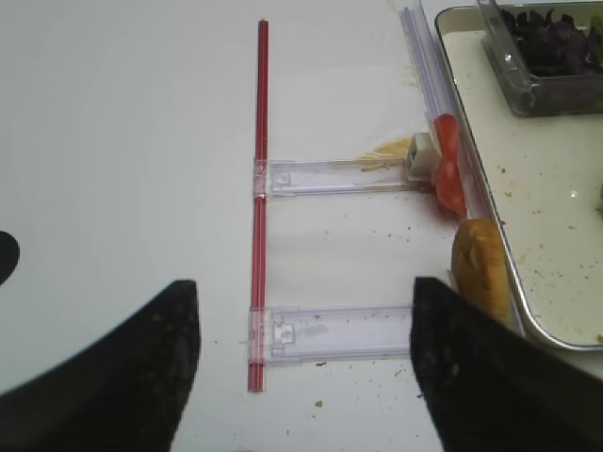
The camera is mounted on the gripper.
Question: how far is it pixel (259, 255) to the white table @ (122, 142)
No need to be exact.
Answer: 7 in or so.

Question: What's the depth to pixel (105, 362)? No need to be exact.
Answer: Pixel (105, 362) sits about 3 in away.

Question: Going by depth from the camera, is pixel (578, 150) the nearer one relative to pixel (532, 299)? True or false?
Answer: False

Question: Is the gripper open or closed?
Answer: It's open.

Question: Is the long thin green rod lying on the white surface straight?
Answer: Yes, but it's red, not green.

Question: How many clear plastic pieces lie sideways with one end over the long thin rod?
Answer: There are two clear plastic pieces.

